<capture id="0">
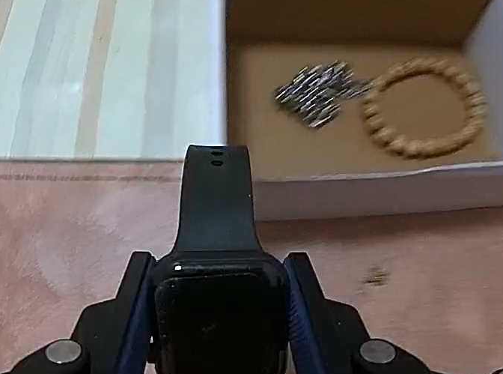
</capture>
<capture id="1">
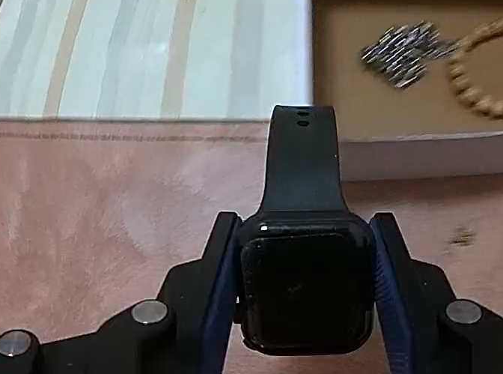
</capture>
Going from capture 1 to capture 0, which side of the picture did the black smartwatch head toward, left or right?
left
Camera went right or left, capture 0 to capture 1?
left
